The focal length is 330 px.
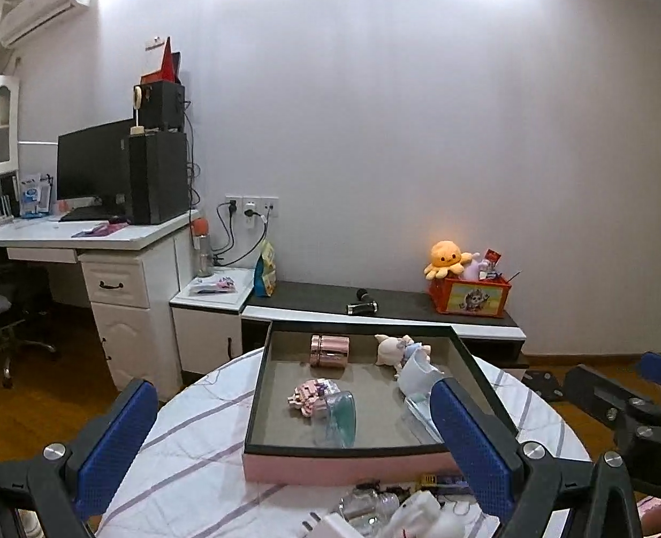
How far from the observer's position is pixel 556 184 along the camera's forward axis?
1354 millimetres

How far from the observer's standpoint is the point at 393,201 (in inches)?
56.38

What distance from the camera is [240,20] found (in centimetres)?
116.7

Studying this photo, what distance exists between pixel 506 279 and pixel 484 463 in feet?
5.548

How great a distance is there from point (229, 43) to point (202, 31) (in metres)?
0.168

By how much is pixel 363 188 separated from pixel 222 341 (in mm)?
880

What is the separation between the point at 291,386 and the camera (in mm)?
416

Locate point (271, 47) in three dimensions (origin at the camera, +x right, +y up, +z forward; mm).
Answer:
(-232, 994, 1217)

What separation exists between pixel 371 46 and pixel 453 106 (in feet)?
1.443

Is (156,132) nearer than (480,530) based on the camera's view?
No

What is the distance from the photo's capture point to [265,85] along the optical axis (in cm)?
127.8

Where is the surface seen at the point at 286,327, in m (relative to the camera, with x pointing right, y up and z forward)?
(-0.064, -0.086, 0.474)

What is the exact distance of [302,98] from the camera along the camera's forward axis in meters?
1.296

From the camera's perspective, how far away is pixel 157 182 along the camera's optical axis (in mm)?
1122

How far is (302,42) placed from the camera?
1209 mm

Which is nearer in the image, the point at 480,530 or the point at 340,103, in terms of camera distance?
the point at 480,530

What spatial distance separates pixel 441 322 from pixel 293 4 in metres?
1.542

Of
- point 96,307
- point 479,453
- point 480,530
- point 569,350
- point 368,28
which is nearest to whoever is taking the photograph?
point 479,453

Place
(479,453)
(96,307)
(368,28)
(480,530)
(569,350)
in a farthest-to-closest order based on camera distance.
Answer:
(569,350) → (368,28) → (96,307) → (480,530) → (479,453)

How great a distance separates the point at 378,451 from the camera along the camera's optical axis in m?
0.263

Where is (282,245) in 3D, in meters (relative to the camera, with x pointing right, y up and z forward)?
(-0.219, 0.111, 1.514)

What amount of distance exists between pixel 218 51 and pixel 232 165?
577mm
